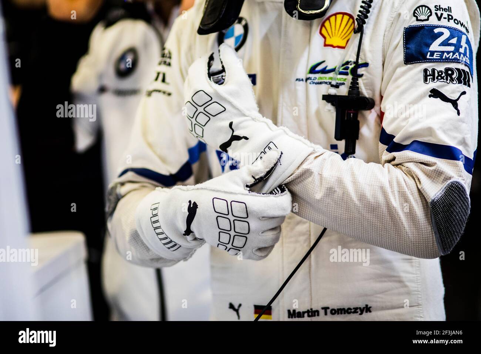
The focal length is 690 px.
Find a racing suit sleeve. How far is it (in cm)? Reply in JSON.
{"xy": [157, 150], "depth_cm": 110.3}
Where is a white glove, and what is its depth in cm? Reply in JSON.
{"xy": [216, 214], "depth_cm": 93.0}
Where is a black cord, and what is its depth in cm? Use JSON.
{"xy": [292, 273], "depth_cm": 104.4}
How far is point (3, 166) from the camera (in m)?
1.314
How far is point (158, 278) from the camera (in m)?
1.584
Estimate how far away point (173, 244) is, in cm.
100.2
